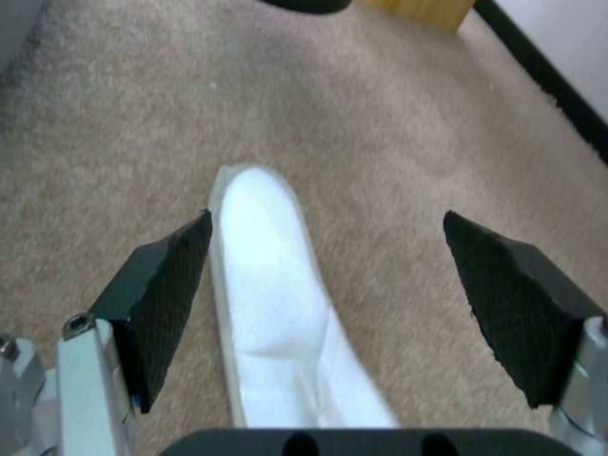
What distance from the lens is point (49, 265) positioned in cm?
20.0

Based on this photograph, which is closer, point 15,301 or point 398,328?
point 15,301

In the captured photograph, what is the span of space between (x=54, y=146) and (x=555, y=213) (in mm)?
691

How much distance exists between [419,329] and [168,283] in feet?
0.844

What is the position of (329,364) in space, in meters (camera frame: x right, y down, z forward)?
(0.018, 0.072, 0.215)

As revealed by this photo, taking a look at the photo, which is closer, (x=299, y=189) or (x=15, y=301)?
(x=15, y=301)

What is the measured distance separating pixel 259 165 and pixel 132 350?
250 mm

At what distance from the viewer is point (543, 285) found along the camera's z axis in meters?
0.081

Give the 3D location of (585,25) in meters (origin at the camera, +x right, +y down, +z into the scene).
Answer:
(0.725, -0.393, 0.786)

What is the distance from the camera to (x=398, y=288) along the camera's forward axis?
0.303 meters

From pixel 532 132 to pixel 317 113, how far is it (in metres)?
0.564

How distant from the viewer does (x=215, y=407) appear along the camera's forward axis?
0.649 feet

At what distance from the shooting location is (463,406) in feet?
0.885

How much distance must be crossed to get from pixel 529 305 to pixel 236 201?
0.203m

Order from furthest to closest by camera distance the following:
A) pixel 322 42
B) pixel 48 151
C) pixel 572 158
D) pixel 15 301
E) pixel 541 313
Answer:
1. pixel 572 158
2. pixel 322 42
3. pixel 48 151
4. pixel 15 301
5. pixel 541 313

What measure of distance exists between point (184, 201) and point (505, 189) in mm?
483

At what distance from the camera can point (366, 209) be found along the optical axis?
1.108 feet

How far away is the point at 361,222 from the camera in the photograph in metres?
0.325

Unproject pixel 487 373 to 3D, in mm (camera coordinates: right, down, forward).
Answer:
(180, 106, 297)

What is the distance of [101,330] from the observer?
0.067 metres

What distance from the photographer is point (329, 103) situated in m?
0.406

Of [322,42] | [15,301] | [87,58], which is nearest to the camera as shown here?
[15,301]

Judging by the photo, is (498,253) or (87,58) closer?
(498,253)
